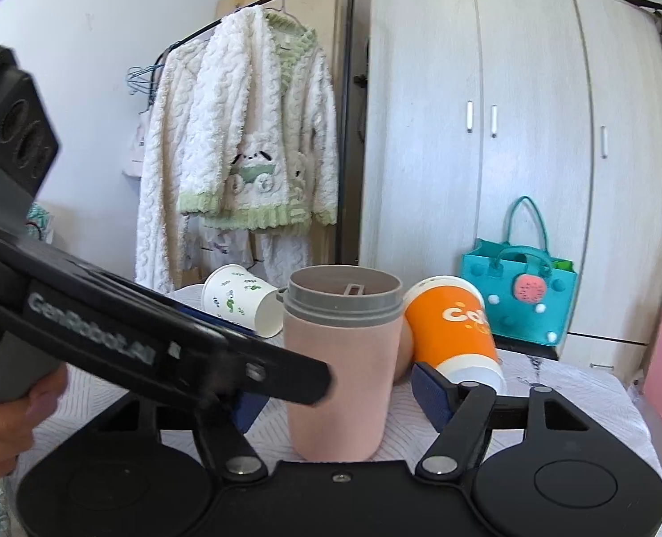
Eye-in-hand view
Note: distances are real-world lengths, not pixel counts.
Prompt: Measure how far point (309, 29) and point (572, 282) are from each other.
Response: 1.004 metres

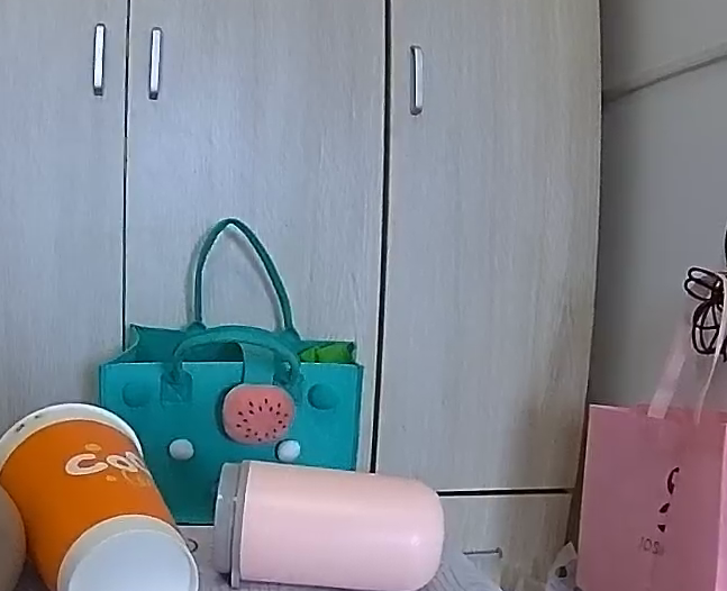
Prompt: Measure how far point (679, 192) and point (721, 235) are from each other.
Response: 0.120 metres

